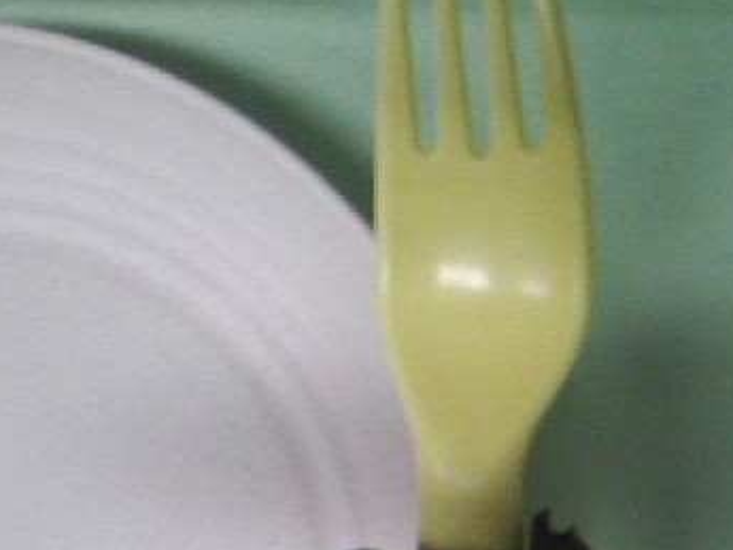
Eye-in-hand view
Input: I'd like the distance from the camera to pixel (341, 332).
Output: 214 mm
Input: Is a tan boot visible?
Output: Nope
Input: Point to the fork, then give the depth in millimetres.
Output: (476, 281), 113 mm
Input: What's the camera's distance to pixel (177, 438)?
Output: 222 mm
